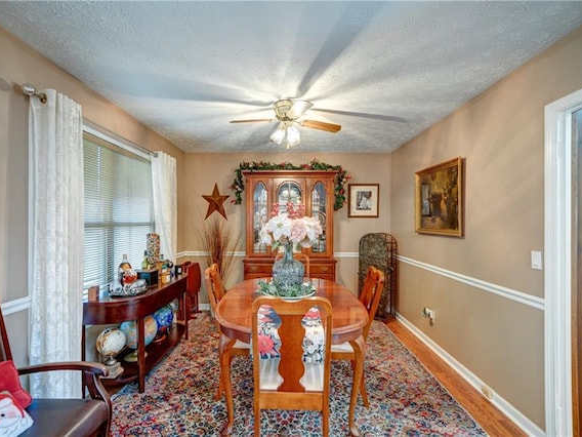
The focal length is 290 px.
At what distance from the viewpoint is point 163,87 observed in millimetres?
2222

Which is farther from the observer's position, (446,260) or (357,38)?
(446,260)

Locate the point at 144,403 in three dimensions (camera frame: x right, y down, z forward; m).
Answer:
(-1.11, 1.40, 2.15)

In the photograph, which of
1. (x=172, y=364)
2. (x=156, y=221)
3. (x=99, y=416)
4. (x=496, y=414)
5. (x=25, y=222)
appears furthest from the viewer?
(x=156, y=221)

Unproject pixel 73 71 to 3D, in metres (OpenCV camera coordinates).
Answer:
(-1.54, -1.04, 2.00)

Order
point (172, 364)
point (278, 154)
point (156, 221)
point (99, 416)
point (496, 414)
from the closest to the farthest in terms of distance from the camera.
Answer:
point (99, 416), point (496, 414), point (172, 364), point (156, 221), point (278, 154)

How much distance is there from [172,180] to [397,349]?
3.25 m

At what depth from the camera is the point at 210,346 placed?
3.10 metres

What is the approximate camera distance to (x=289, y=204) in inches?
82.1

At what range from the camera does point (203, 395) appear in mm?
2246

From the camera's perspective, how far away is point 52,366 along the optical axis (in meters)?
1.45

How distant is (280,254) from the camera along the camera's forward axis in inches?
123

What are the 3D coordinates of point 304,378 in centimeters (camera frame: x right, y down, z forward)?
(8, 94, 170)

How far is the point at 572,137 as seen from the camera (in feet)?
5.58

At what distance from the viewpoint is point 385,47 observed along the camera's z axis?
1.72m

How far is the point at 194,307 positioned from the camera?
397 centimetres

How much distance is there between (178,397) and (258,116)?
2542 millimetres

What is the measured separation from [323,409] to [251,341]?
1.80 feet

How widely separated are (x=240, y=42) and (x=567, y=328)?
2.51 meters

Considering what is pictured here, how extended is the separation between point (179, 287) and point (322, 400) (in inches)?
78.6

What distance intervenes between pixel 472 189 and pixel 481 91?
30.7 inches

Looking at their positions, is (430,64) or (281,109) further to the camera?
(281,109)

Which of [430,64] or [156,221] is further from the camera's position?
[156,221]
